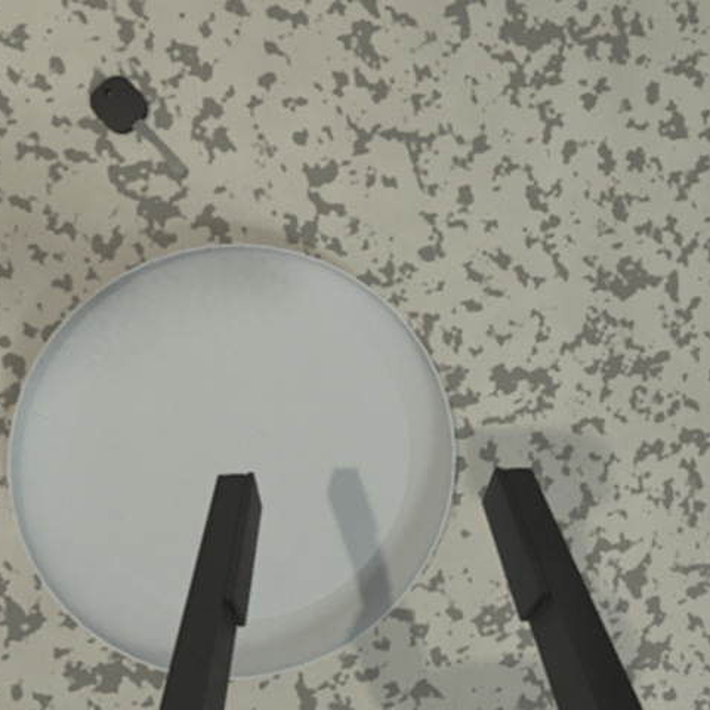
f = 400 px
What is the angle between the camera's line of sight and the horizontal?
about 81°
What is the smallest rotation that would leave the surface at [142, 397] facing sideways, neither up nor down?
about 90°
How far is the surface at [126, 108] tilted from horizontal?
about 0°
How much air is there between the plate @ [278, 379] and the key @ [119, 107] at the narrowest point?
about 0.045m
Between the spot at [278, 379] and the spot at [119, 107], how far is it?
about 0.159m
